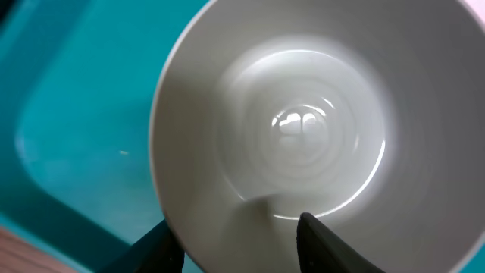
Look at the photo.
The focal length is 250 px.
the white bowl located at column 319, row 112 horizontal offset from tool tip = 3.6 cm right
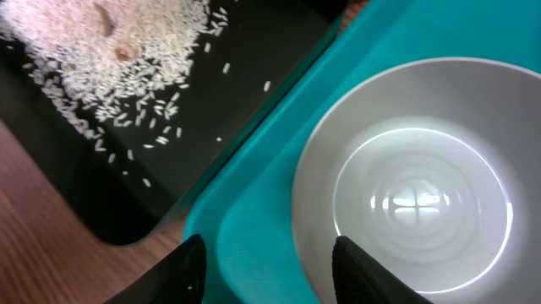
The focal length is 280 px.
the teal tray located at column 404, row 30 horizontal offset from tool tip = 8.0 cm right
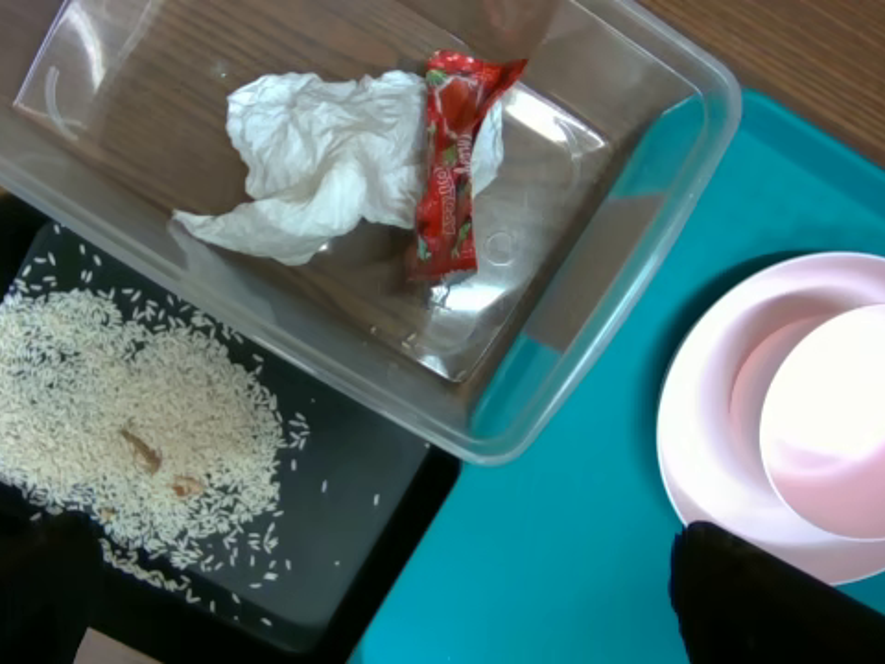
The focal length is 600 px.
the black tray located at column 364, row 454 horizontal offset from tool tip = 1.5 cm left
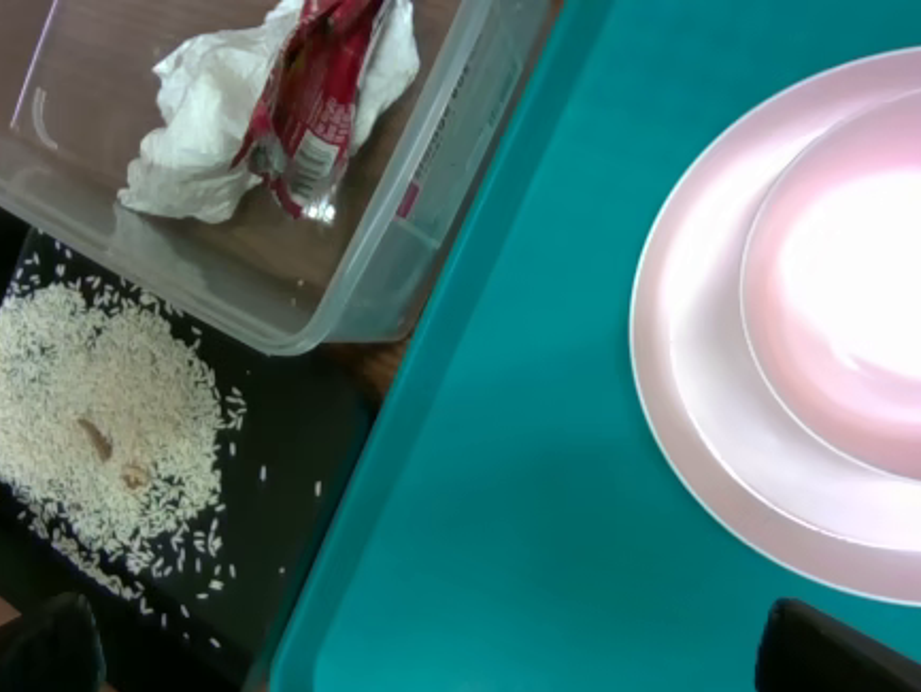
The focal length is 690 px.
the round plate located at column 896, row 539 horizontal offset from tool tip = 16.3 cm right
